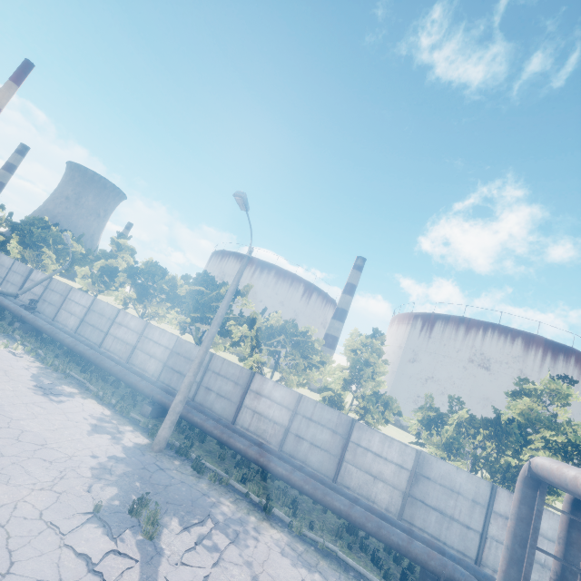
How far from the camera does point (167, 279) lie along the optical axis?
28.4 m

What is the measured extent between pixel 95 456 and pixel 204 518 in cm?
407

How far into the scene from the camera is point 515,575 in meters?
7.21

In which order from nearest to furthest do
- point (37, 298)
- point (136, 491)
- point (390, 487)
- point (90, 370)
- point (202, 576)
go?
point (202, 576) → point (136, 491) → point (390, 487) → point (90, 370) → point (37, 298)

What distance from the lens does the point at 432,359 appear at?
237 feet

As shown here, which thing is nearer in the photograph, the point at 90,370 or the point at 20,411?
the point at 20,411

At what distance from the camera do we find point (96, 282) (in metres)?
29.1

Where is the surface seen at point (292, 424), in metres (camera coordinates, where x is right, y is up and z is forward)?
(0.11, -6.76, 14.67)

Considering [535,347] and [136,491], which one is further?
[535,347]

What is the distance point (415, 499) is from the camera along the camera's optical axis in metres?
12.2

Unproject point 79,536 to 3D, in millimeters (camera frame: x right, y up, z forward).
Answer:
(-4507, -5263, 6203)

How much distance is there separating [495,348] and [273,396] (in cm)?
6934

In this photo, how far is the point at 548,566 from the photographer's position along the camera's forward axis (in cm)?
1045

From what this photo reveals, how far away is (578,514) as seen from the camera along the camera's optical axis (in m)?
7.24

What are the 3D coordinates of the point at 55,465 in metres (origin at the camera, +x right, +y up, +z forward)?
(-6.53, -4.86, 8.09)

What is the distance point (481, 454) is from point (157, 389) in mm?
15719

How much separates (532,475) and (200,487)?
987 cm

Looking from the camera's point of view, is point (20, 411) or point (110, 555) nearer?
point (110, 555)

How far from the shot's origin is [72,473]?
8.04m

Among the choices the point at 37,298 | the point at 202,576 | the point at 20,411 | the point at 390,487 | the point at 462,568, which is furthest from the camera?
the point at 37,298

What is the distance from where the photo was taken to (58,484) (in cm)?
744

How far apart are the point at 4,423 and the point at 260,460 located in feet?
28.1

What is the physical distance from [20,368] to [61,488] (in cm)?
925
